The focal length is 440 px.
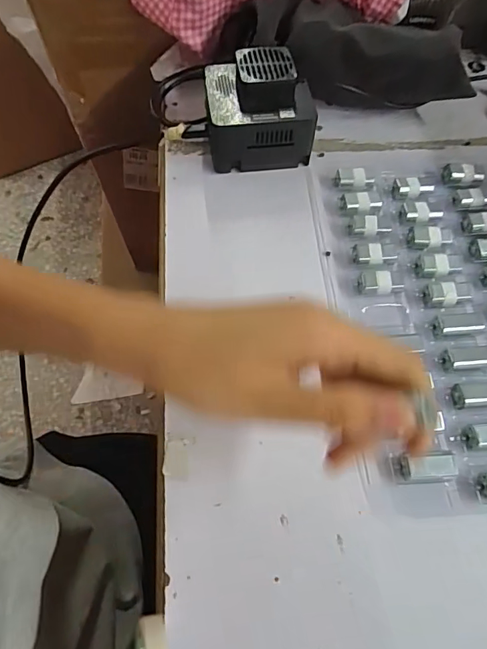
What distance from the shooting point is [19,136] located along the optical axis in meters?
1.256

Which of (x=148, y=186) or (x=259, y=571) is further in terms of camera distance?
(x=148, y=186)

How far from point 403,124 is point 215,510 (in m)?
0.343

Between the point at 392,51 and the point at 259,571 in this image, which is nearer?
the point at 259,571

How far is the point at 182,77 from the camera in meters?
0.386

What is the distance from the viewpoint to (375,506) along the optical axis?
0.236m

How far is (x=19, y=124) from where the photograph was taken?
1227 millimetres

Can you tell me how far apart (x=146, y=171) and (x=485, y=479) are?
1.580ft

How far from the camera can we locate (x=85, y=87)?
0.450m

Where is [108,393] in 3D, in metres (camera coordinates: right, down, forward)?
(-0.321, 0.165, 1.037)

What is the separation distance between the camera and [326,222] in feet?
1.066

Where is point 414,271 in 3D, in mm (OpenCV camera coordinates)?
(117, -36, 299)

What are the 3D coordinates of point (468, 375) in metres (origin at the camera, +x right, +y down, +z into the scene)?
(0.137, 0.031, 0.264)

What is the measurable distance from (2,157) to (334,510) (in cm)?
143.8

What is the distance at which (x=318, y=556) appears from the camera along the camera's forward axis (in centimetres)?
22.5

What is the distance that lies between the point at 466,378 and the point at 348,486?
0.099 meters

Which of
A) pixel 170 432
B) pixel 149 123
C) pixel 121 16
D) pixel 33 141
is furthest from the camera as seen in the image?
pixel 33 141

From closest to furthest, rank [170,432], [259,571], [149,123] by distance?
[259,571], [170,432], [149,123]

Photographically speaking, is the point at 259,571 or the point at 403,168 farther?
the point at 403,168

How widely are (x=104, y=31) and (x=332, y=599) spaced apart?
472 mm

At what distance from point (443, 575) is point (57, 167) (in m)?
1.453

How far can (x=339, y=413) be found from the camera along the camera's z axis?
0.161 m

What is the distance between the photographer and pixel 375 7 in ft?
1.234
